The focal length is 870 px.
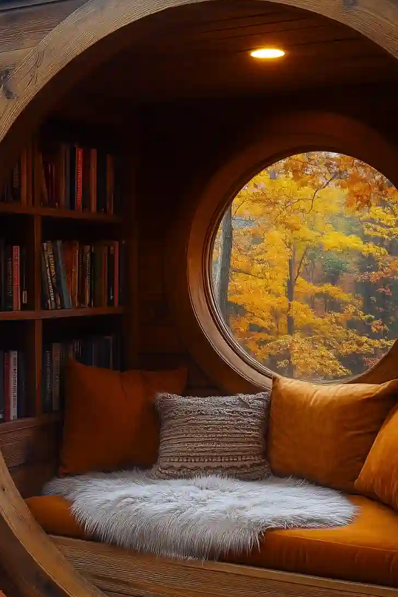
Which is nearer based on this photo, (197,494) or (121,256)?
(197,494)

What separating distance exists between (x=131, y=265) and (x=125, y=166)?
50cm

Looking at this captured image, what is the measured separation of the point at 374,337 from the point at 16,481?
381 cm

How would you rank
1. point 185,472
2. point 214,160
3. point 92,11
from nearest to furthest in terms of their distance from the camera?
point 92,11
point 185,472
point 214,160

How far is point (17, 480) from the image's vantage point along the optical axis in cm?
363

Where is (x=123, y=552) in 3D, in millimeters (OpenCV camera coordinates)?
(-274, 917, 3120)

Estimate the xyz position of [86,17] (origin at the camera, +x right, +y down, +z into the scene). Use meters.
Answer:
(-0.38, -0.94, 2.96)

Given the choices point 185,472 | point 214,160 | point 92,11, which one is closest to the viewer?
point 92,11

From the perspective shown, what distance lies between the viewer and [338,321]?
6.78 meters

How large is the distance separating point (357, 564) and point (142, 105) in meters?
2.64

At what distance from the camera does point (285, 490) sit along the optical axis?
10.9 feet

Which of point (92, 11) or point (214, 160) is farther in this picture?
point (214, 160)

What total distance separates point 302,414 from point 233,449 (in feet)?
1.05

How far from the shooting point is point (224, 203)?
4.36 meters

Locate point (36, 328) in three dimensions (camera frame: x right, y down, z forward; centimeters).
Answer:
(-70, 13, 374)

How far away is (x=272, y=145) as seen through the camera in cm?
413

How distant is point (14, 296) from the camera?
3666 millimetres

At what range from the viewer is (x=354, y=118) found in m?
3.87

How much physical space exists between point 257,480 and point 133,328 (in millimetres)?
1213

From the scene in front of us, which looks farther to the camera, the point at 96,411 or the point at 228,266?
the point at 228,266

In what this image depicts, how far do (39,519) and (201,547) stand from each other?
0.76 m

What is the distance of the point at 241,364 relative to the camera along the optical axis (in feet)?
13.7

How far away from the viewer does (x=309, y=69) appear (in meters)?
3.65
